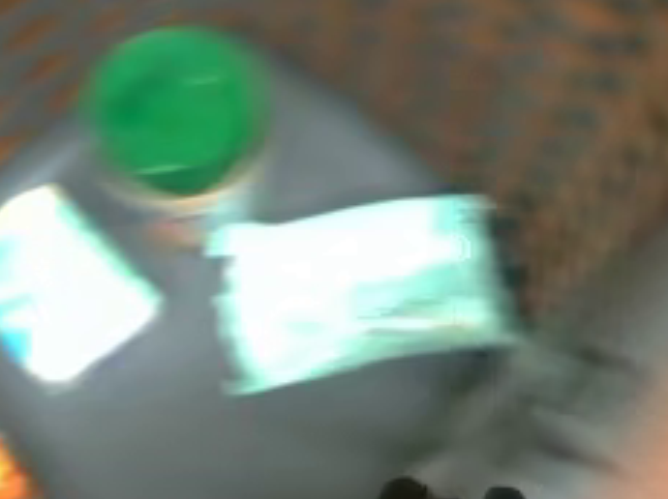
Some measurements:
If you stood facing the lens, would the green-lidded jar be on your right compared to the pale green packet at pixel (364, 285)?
Yes.
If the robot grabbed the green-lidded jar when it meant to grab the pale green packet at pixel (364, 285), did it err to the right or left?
Left.
